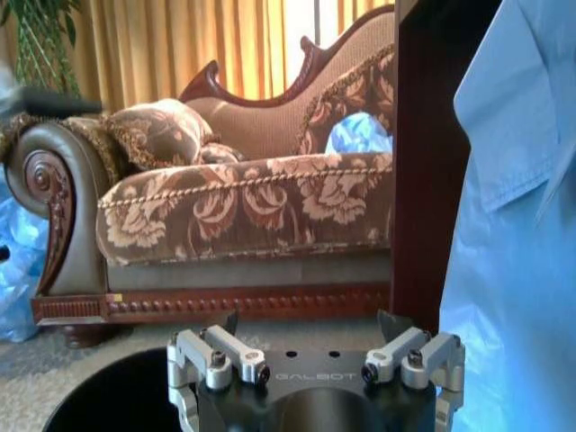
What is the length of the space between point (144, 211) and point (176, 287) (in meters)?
0.231

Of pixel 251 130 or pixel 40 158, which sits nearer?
pixel 40 158

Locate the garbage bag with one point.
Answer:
(513, 224)

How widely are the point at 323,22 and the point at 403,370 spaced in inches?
95.56

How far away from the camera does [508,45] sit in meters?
0.219

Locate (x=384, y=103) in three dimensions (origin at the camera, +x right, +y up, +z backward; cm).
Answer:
(46.7, 44.4, -145.4)

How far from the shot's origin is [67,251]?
97.8 centimetres

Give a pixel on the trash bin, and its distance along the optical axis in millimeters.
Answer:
(118, 397), 482 millimeters

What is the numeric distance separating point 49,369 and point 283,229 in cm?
84.7

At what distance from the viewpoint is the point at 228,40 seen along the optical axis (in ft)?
7.568

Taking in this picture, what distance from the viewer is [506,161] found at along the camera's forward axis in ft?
0.731

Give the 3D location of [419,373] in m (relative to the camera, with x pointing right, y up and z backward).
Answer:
(0.057, -0.050, -0.129)

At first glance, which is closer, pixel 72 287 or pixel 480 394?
pixel 480 394

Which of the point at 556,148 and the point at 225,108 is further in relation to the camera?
the point at 225,108

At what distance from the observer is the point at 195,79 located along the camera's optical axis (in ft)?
5.948

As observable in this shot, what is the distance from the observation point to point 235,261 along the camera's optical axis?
3.178 feet

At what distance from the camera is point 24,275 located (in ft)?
3.727

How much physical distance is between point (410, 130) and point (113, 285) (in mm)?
996

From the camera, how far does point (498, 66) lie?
0.227 m
